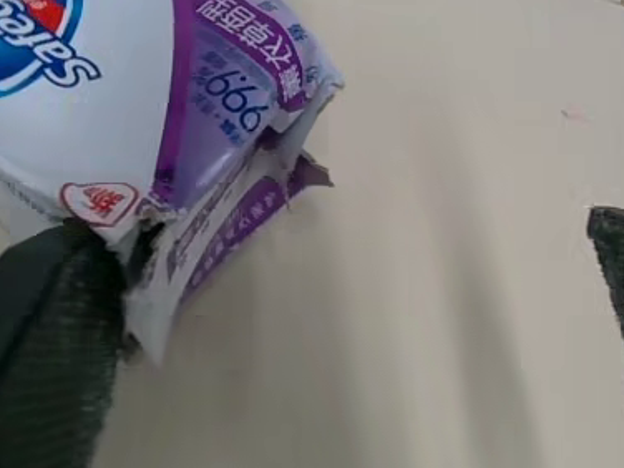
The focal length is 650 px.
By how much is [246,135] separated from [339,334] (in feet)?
0.17

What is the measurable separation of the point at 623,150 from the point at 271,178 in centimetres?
12.2

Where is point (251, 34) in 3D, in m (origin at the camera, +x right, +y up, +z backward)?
(-0.011, 0.036, -0.113)

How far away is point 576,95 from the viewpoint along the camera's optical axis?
0.20m

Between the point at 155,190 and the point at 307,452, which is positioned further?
the point at 307,452

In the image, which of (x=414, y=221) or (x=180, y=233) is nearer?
(x=180, y=233)

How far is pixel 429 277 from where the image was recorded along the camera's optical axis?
14.6 centimetres

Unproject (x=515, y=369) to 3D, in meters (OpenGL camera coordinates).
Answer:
(0.044, -0.029, -0.143)

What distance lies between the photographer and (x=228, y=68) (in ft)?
0.36

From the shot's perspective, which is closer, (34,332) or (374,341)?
(34,332)

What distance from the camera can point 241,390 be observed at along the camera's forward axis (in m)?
0.12

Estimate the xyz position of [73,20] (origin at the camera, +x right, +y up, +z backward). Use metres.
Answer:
(-0.041, 0.036, -0.107)

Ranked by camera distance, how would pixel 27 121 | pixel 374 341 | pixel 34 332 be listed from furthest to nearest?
1. pixel 374 341
2. pixel 27 121
3. pixel 34 332

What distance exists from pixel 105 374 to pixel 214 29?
0.06 metres

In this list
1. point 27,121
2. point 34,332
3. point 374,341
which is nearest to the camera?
point 34,332

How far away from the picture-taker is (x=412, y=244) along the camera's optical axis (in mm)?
148

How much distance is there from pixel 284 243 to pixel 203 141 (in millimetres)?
45

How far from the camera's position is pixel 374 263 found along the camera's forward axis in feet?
0.47

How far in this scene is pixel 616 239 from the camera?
9.4cm

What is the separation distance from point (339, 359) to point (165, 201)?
0.204 feet

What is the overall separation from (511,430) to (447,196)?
54 millimetres

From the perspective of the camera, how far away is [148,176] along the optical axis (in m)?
0.08

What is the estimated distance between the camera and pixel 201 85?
0.10 meters
